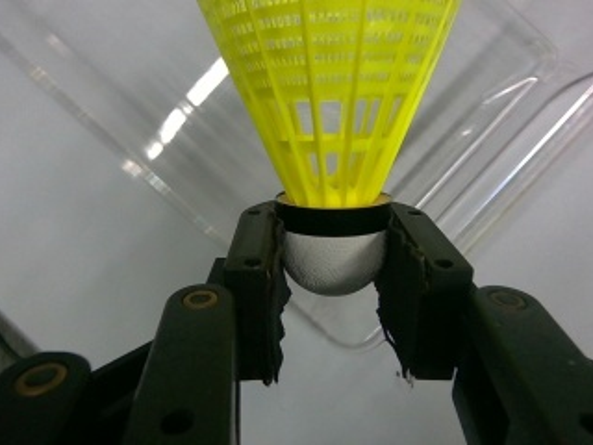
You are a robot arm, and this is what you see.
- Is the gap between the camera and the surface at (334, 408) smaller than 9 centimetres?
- No
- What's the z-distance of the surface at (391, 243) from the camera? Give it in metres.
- 0.093 metres
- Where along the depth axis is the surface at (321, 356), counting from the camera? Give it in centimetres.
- 19.4 centimetres
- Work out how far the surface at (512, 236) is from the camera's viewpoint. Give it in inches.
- 7.5 inches
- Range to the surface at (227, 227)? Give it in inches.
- 7.6 inches
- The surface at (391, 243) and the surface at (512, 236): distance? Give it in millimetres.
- 126 millimetres
